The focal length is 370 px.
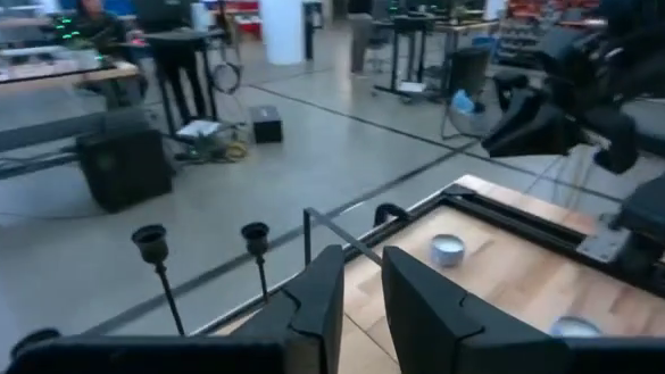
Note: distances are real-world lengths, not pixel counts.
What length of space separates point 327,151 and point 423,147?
2.861 feet

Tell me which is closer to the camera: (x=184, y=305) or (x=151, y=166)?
(x=184, y=305)

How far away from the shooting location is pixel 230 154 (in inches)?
112.88

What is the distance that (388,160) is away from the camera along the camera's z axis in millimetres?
3000

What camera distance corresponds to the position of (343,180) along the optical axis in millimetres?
2651

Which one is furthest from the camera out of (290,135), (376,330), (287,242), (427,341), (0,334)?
(290,135)

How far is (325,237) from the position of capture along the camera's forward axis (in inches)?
80.24

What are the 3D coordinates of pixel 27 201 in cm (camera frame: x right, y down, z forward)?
(-186.5, 9.0, 221.5)

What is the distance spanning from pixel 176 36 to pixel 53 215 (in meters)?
1.309

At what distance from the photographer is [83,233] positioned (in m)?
1.988

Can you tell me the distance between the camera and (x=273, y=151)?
3060 mm

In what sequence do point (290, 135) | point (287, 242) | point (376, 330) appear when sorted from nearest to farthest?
point (376, 330) → point (287, 242) → point (290, 135)

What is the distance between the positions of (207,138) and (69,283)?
1.434m

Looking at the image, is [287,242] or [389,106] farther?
[389,106]

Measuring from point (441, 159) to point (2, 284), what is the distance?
9.384ft

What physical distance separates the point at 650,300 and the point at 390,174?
2175 mm

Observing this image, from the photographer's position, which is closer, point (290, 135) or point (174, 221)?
point (174, 221)

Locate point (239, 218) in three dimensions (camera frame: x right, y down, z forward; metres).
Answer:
(-0.557, 0.190, 2.193)

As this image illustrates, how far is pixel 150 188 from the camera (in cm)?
236.0

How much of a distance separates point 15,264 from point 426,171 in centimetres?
255.2

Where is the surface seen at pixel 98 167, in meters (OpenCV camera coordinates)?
(-1.349, -0.111, 2.098)

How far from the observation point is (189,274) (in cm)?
175.9

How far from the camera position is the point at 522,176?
283.0cm
